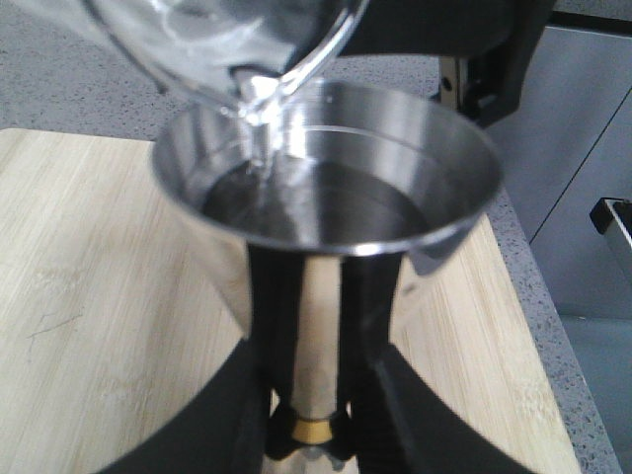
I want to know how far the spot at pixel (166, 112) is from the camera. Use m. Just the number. 0.338
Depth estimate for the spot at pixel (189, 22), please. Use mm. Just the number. 71
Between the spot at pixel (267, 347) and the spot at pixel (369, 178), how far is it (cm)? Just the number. 4.9
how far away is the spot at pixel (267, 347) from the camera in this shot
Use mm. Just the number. 75
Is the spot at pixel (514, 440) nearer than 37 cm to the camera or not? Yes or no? yes
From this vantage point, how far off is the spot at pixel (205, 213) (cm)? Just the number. 8.0
